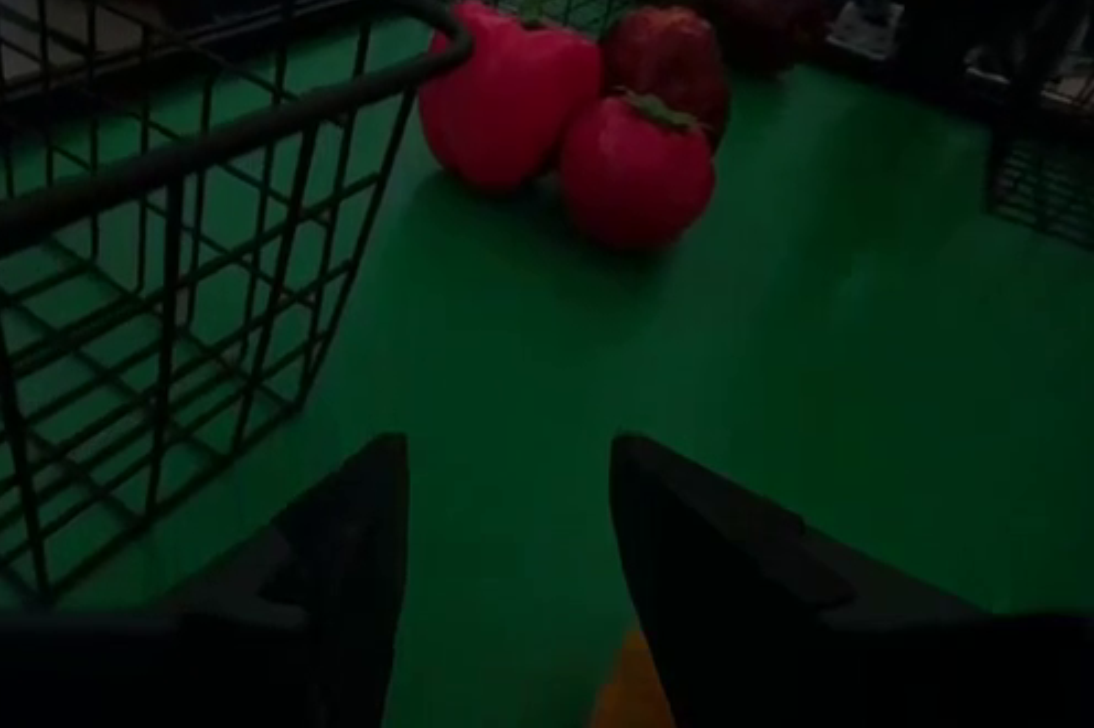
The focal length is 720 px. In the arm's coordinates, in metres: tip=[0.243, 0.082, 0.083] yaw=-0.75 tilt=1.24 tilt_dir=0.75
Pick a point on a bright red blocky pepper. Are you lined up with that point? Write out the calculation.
Bright red blocky pepper: pixel (501, 106)
Going straight down, the gripper lands at: (421, 715)
Offset right in the picture ≈ 0.017 m
Offset up in the picture ≈ 0.227 m
Picture right, in the arm's axes = (cos(yaw), sin(yaw)) = (cos(-0.75), sin(-0.75)) = (0.732, -0.682)
Picture up, in the arm's axes = (-sin(yaw), cos(yaw)) = (0.682, 0.732)
Move = offset right × picture right + offset up × picture up = 0.017 × (0.732, -0.682) + 0.227 × (0.682, 0.732) = (0.167, 0.155) m
New position = tip + move = (0.243, 0.082) + (0.167, 0.155) = (0.410, 0.237) m
Length of the move = √(0.167² + 0.155²) = 0.228 m
Lined up (within 0.02 m)? 0.228 ≥ 0.02, so no
